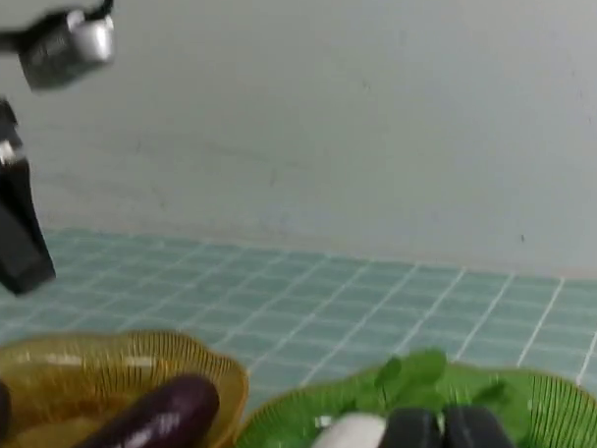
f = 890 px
- Estimate the distance between the camera and point (575, 306). (Unit: centimetres)
- Around 75.9 cm
- Is point (67, 227) nearer the camera than point (81, 288), or is it the reverse?
- Point (81, 288)
- How far would I have to move to get from point (67, 227) to point (589, 410) in a straight line in centimetres?
- Around 74.6 cm
- Not the pixel distance, the real one: how far is point (100, 158) from point (575, 306) in centimetres?
- Around 56.3 cm
- Distance of point (589, 410) from the lens in centimetres?
- Around 52.2 cm
- distance from point (126, 231) to point (81, 288) in centimetres?
- Around 17.0 cm
